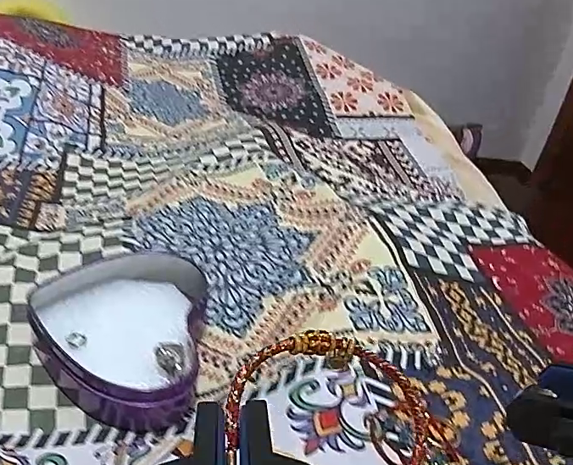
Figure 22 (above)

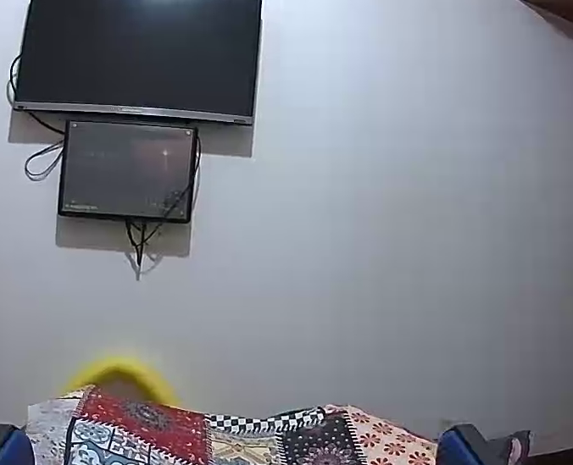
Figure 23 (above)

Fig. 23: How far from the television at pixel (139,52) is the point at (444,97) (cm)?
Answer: 106.6
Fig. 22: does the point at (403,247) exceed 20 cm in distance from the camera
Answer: Yep.
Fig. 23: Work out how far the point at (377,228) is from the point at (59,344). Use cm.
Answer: 109.8
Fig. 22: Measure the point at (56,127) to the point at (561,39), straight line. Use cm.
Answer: 211.4
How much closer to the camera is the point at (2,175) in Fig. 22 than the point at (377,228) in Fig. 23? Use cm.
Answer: 131.0
